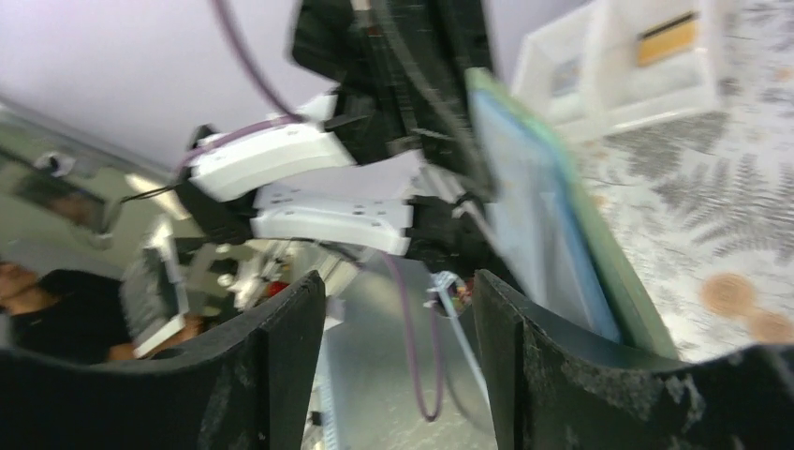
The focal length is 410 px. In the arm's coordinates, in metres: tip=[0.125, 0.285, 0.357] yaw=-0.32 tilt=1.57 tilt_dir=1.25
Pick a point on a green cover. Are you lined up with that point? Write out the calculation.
Green cover: pixel (646, 335)
Where the gripper would land if lowered vertically: (746, 429)
Offset right in the image ≈ 0.059 m (measured in the arm's xy plane; from this camera angle, the point appears left of the landing spot)
Offset up in the image ≈ -0.033 m (measured in the arm's xy plane; from this camera angle, the point appears above the landing spot)
Image right, in the arm's axes = (cos(yaw), sin(yaw)) = (cos(-0.32), sin(-0.32)) = (0.949, -0.315)
Image up, in the arm's axes = (-sin(yaw), cos(yaw)) = (0.315, 0.949)
Move = offset right × image right + offset up × image up = 0.059 × (0.949, -0.315) + (-0.033) × (0.315, 0.949) = (0.046, -0.050) m
New position = tip + move = (0.125, 0.285) + (0.046, -0.050) = (0.171, 0.235) m
Distance to move = √(0.046² + (-0.050)²) = 0.068 m
Lined up (within 0.02 m)? 0.068 ≥ 0.02, so no
